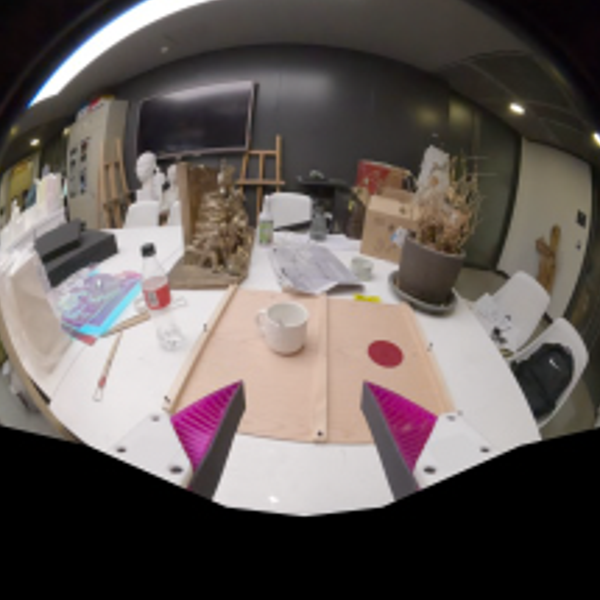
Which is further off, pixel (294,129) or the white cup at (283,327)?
Pixel (294,129)

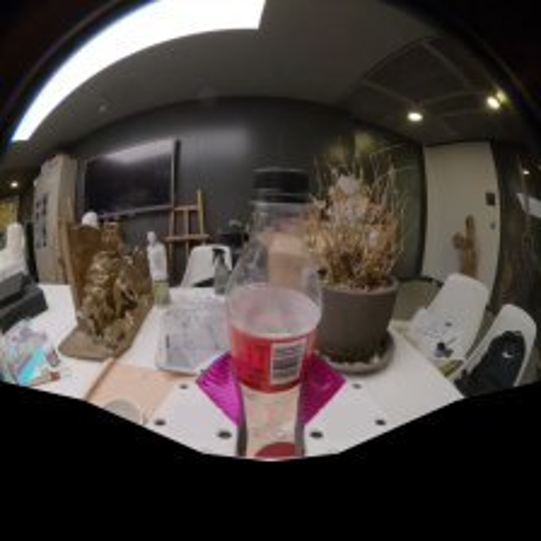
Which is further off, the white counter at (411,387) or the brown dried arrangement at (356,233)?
The brown dried arrangement

